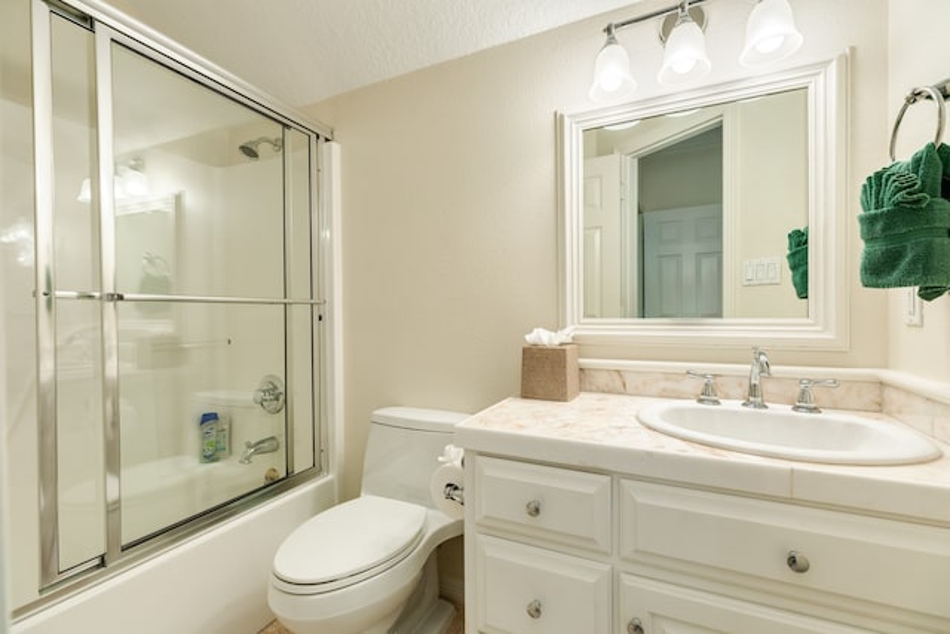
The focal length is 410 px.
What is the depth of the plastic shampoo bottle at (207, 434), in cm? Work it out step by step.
Edges: (209, 411), (208, 462)
Actual span ~ 20.7 cm
Span in the image = sqrt((209 - 208)**2 + (462 - 411)**2) = 51 px
Depth = focal length * actual span / span in the image = 410 * 20.7 / 51 = 166.4 cm
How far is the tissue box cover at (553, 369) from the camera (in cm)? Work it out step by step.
Edges: (520, 372), (579, 372)
Actual span ~ 17.9 cm
Span in the image = 579 - 520 = 59 px
Depth = focal length * actual span / span in the image = 410 * 17.9 / 59 = 124.4 cm
